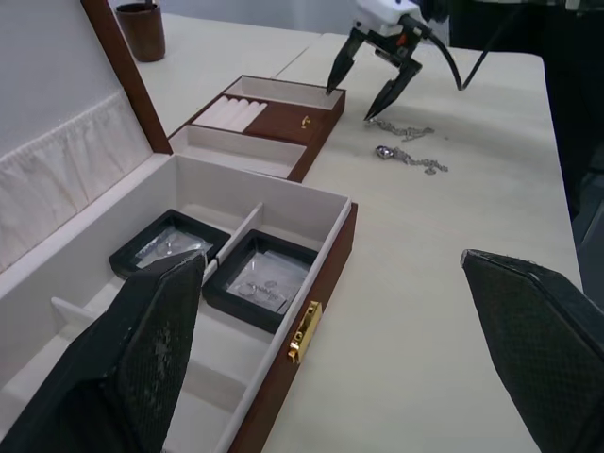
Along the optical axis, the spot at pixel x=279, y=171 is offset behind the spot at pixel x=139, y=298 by 337 mm.
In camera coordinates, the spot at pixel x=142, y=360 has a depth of 62 mm.
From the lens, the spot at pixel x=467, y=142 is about 437 mm away.
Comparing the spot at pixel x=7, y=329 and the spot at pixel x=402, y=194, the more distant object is the spot at pixel x=402, y=194.
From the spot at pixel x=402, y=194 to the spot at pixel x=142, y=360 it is 337 mm.
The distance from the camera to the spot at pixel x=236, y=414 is 167 mm.
